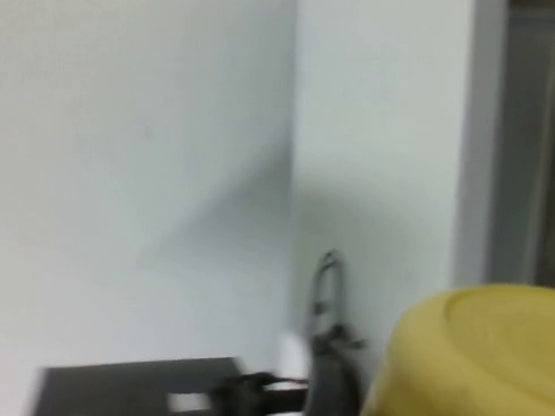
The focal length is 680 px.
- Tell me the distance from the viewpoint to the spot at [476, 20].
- approximately 659mm
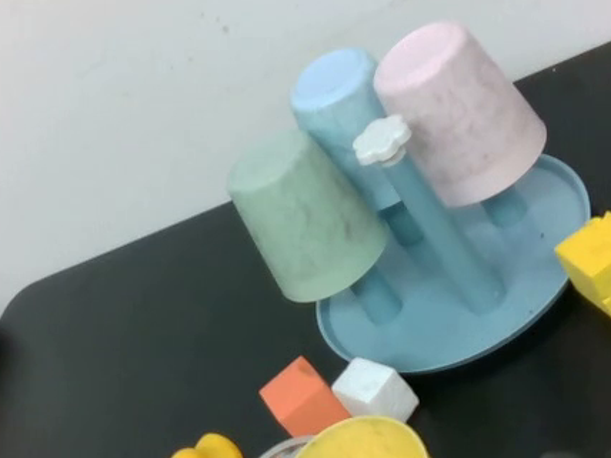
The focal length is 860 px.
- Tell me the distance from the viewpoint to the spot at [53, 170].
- approximately 826mm
